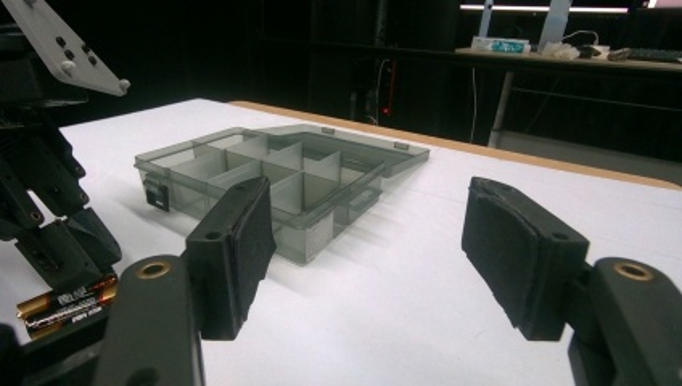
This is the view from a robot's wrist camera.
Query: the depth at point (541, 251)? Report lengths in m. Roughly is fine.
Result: 0.07 m
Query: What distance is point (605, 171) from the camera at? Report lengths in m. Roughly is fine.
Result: 0.46 m
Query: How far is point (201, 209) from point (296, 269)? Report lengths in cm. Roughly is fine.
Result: 10 cm
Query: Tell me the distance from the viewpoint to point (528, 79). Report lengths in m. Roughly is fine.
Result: 1.60 m
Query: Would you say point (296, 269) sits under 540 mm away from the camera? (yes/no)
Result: Yes
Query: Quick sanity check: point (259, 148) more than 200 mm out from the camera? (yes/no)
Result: Yes
